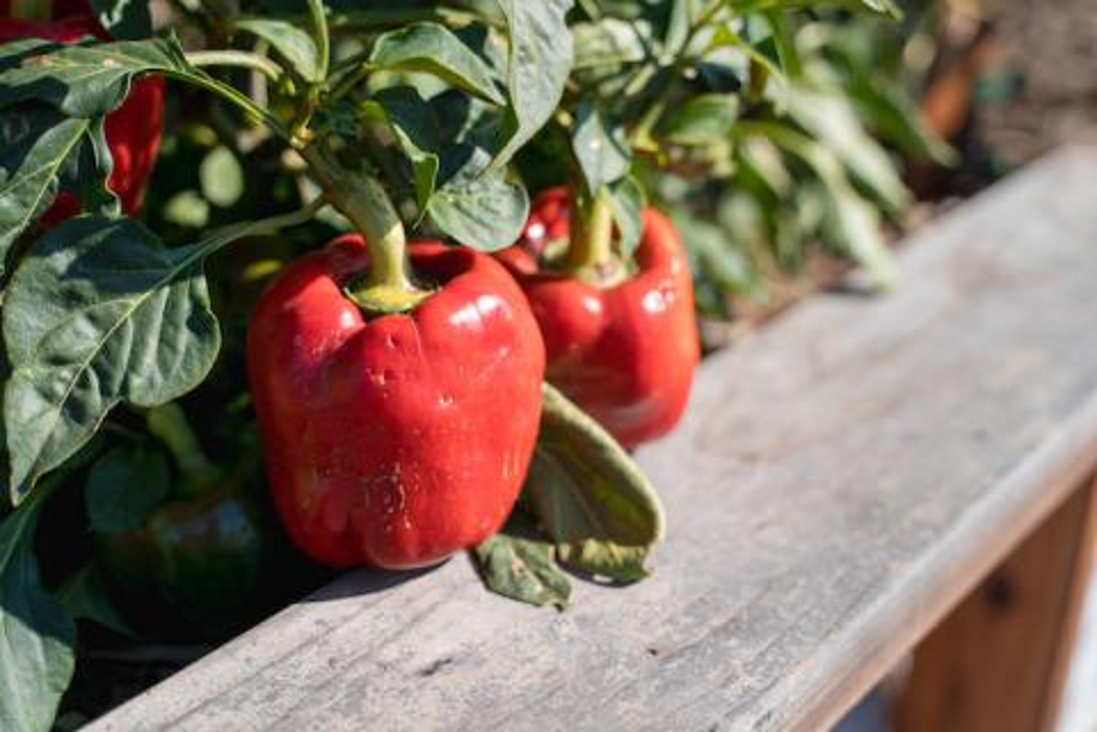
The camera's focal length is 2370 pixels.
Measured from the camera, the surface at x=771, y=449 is 80.6 centimetres away.
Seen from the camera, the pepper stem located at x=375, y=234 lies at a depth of 64.3 centimetres.
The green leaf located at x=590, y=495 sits 70.8 centimetres from the camera.
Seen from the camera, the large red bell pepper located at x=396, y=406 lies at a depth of 63.5 centimetres.
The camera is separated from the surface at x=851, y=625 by 69.1 centimetres.
